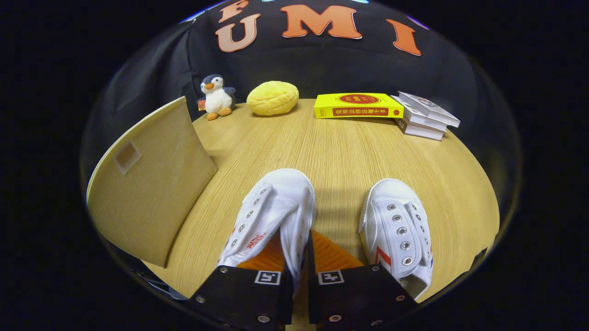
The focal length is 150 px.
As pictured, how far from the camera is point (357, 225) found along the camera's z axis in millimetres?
174

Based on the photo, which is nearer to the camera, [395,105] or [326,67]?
[395,105]

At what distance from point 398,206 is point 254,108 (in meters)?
0.45

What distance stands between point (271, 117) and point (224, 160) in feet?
0.74

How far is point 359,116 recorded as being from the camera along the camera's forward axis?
37.5 cm

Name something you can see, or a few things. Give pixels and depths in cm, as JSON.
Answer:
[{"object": "table", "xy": [340, 151], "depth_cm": 28.8}]

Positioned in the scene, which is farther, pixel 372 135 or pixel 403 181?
pixel 372 135

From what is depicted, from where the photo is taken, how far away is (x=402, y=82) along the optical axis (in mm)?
431

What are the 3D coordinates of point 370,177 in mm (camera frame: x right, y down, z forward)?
(118, 11, 233)

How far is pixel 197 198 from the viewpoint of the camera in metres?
0.22

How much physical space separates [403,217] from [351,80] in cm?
65.0

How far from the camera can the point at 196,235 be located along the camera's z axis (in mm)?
164

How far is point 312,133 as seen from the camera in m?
0.34

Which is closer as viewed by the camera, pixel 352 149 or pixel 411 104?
pixel 352 149

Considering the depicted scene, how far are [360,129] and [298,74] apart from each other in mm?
459

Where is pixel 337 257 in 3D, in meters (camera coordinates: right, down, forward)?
(0.028, 0.072, 0.091)

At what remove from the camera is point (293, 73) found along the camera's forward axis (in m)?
0.55

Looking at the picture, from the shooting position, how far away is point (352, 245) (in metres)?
0.15
